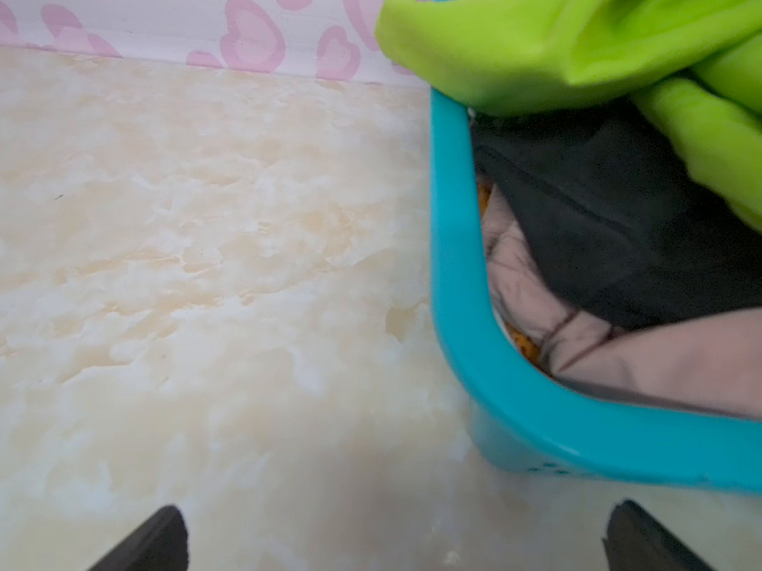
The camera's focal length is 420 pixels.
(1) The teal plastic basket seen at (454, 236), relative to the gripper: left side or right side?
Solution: right
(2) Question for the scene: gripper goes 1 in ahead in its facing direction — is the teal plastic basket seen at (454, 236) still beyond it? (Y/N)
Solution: Y
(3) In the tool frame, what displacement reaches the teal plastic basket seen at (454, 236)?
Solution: right 0.7 in, up 2.0 in, forward 1.5 in
